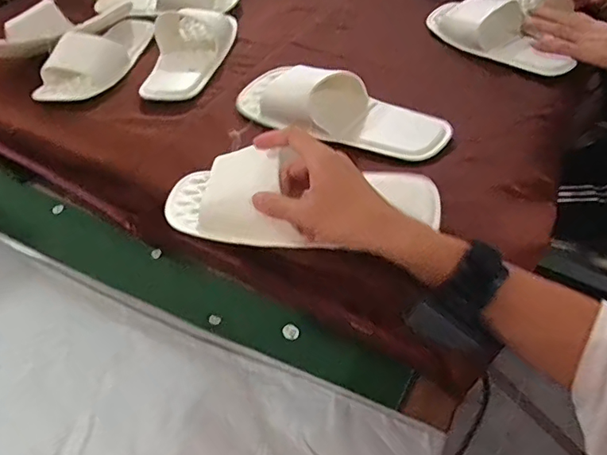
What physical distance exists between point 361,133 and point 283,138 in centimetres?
16.9

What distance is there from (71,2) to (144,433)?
0.75 meters

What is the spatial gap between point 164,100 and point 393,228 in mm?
417

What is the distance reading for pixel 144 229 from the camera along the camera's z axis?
24.89 inches

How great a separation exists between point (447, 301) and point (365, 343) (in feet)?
0.48

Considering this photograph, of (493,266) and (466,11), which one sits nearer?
(493,266)

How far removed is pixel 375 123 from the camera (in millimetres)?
619

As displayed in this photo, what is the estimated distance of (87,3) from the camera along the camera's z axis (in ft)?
2.93

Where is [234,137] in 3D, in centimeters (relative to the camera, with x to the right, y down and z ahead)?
(-8.2, -10.7, 60.9)

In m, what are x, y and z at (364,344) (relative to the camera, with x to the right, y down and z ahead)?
(0.064, 0.122, 0.537)

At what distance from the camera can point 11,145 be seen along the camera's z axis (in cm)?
70.3

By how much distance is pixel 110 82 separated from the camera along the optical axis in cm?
73.0

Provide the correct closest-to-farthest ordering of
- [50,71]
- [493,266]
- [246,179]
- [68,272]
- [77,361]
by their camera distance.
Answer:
[493,266] → [246,179] → [77,361] → [68,272] → [50,71]

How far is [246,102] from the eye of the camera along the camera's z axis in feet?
2.21

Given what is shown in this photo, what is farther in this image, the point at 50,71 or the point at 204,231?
the point at 50,71

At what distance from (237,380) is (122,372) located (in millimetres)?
123

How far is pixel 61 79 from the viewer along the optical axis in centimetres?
71.3

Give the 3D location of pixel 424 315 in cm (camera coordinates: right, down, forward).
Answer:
(9.9, 7.2, 41.8)

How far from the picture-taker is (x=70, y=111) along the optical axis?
709 mm

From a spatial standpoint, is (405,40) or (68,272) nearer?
(68,272)

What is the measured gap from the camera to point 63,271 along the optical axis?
0.62 m

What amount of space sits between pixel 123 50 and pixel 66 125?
14.3 cm

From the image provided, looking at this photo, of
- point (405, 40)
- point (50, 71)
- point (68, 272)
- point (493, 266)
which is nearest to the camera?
point (493, 266)
